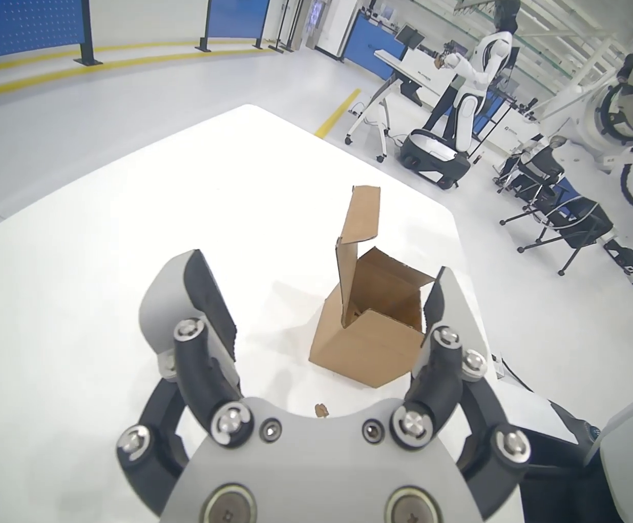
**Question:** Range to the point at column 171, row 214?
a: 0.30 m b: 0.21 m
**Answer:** a

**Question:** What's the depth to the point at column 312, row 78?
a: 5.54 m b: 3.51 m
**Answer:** b

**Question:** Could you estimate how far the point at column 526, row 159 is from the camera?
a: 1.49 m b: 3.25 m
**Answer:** b

